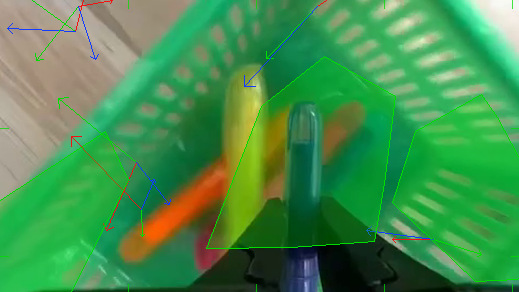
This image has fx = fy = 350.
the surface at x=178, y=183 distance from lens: 14 cm.
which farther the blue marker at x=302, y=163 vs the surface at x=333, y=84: The surface at x=333, y=84.
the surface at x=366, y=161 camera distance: 14 cm.
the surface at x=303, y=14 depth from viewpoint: 13 cm.
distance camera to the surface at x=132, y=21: 13 cm.
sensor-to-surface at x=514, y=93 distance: 9 cm.
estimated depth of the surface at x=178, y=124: 13 cm.
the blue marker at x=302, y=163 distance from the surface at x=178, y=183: 7 cm.
